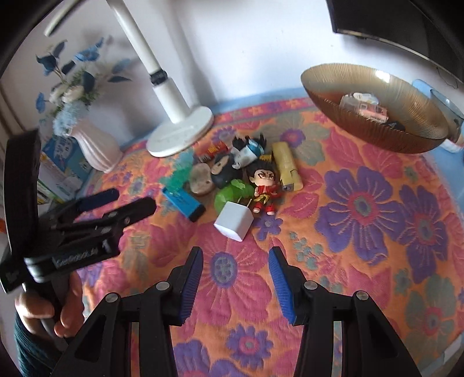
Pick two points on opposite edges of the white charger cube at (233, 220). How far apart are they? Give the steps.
Physical span ≈ 3.3 cm
Endpoints: (220, 213), (249, 228)
Apparent span = √((249 - 220)² + (228 - 213)²) = 33 px
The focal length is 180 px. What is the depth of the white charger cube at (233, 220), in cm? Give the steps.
Depth = focal length × physical span / apparent span = 180 × 3.3 / 33 = 18.0 cm
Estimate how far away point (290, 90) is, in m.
0.343
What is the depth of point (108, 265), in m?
0.213
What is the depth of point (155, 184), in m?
0.276
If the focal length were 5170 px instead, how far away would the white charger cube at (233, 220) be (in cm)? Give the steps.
Depth = focal length × physical span / apparent span = 5170 × 3.3 / 33 = 517.0 cm
